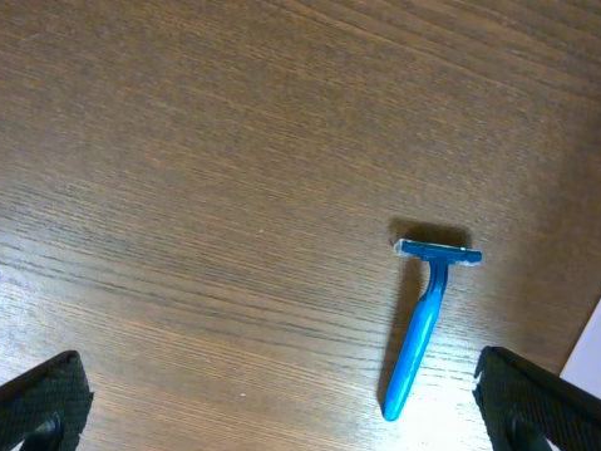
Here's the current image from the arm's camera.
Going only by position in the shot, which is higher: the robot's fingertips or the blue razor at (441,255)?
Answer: the blue razor at (441,255)
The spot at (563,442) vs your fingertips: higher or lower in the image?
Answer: lower
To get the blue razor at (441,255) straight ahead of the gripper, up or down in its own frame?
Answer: down
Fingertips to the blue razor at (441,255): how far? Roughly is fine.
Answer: 0.14 meters
